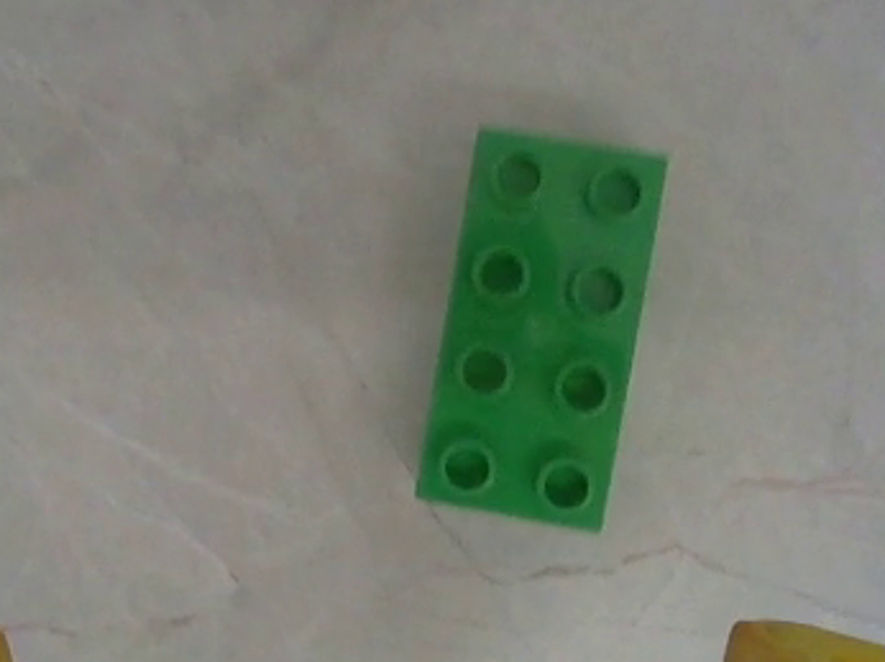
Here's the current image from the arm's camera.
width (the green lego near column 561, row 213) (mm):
31
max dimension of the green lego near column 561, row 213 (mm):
63
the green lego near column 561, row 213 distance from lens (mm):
166
